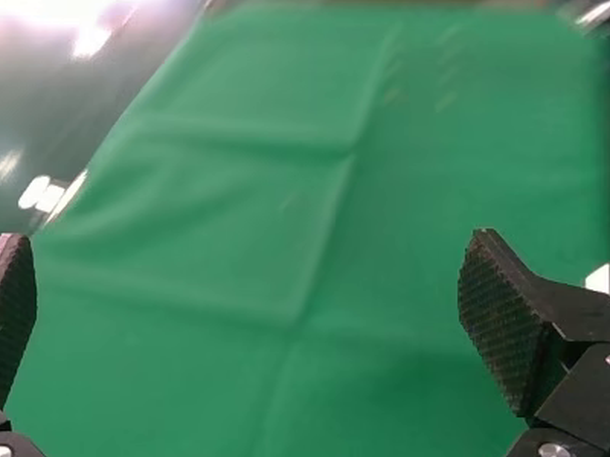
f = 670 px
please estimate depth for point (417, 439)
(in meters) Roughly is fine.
Approx. 0.55 m

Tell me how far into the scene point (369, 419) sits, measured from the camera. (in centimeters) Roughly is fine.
Approx. 56 cm

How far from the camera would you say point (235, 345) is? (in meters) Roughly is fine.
Approx. 0.60 m

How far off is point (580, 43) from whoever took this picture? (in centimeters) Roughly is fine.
Approx. 94 cm

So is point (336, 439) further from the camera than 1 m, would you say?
No

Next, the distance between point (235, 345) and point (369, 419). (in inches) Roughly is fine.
Approx. 5 in

